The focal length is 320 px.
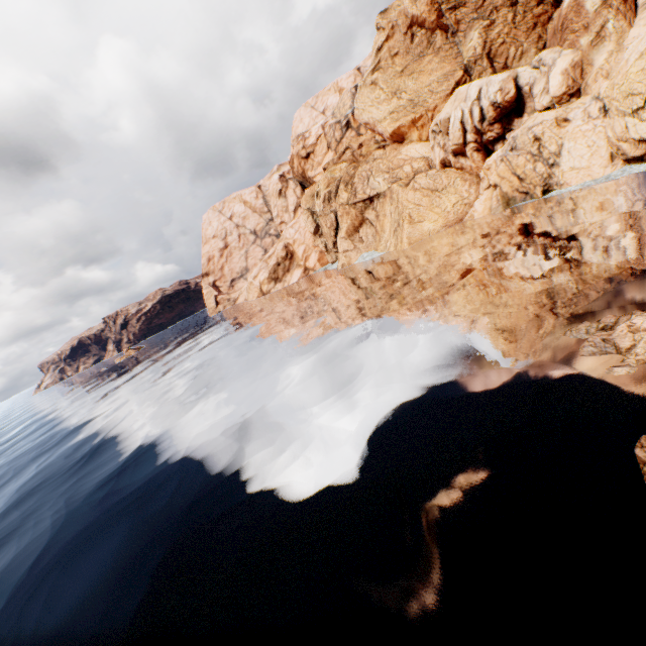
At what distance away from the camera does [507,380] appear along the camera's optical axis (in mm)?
9773

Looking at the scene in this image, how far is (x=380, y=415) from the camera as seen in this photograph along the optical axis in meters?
11.1

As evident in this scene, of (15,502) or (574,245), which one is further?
(15,502)

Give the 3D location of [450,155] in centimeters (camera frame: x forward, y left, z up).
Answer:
(4134, -1634, 2138)

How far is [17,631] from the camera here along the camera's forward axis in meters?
9.80

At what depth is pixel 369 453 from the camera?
963cm

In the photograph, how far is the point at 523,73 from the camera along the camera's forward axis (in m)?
33.8

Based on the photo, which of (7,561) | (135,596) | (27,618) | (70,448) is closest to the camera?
(135,596)

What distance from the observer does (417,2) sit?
38.1 meters

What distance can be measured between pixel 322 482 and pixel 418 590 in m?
4.05

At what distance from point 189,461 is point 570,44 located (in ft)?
143

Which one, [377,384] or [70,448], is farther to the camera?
[70,448]

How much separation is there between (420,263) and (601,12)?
23.4m

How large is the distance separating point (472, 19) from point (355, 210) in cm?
2437

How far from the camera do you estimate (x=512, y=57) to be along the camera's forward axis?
36562 mm

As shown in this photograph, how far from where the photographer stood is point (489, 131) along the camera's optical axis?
36.8 meters

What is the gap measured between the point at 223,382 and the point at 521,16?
4702 centimetres

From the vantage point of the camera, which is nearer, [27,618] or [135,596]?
[135,596]

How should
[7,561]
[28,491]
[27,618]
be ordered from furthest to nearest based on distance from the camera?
1. [28,491]
2. [7,561]
3. [27,618]

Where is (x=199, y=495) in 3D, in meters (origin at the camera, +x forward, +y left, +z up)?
(11.91, 4.56, -6.34)

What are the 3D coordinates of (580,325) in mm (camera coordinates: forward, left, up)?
(10102, -8065, -79)

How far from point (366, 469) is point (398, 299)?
15.0 meters

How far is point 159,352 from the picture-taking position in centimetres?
6178
